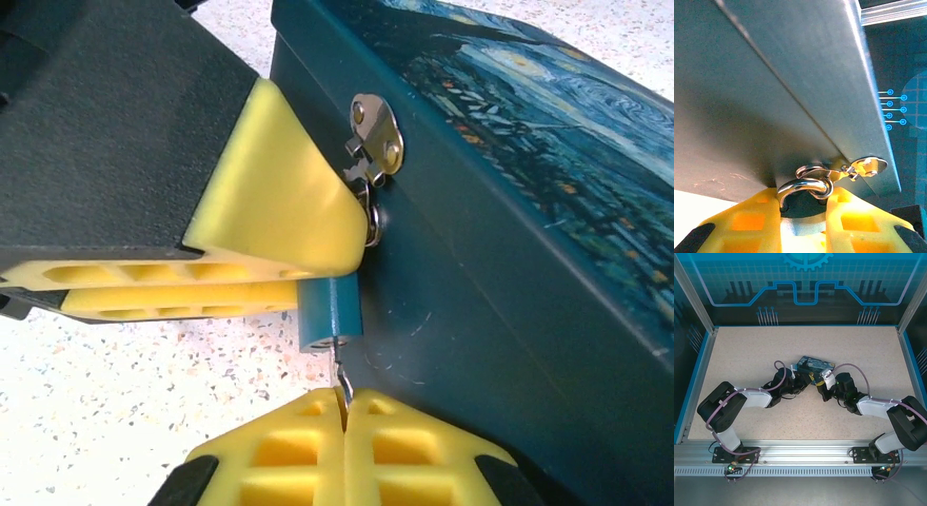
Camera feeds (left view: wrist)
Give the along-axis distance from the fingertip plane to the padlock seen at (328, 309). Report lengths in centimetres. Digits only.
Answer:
0.5
